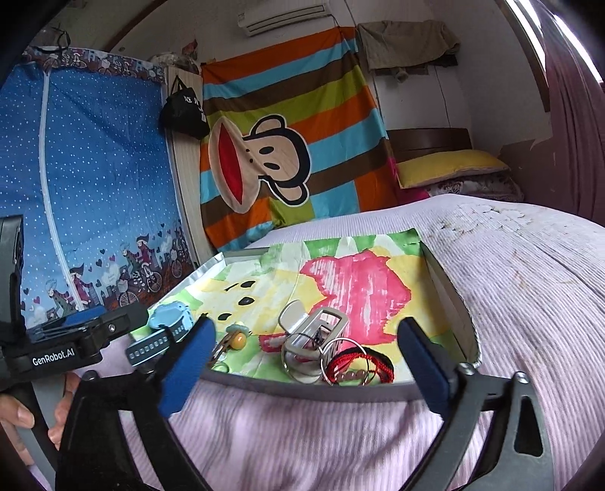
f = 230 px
Operator: how far apart the shallow grey tray at pixel <303, 385> and the spot at <430, 148>
I need it in metres. Digits only. Answer n/a if you can't see it.
Robot: 1.70
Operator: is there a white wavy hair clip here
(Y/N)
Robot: N.
Operator: The small yellow charm — depth? I need it in metres. Digits only. Answer n/a if you can't see it.
Robot: 0.21
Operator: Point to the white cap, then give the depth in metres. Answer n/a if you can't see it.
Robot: n/a
